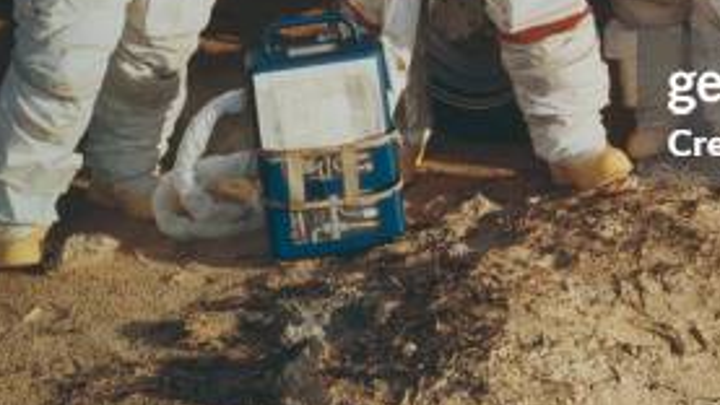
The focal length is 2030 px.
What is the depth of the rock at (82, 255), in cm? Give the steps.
Edges: (48, 253), (118, 253)
True size: about 20.1 cm
Apparent size = 118 - 48 = 70 px
Depth = focal length * true size / apparent size = 2030 * 20.1 / 70 = 582.9 cm
